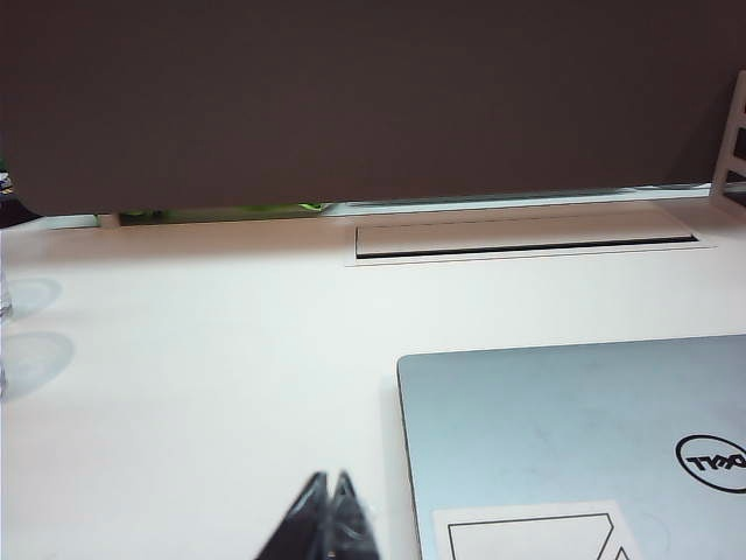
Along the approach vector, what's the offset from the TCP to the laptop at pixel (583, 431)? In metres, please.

0.159

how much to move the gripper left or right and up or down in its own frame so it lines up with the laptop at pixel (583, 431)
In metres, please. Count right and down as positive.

[0.121, 0.141]

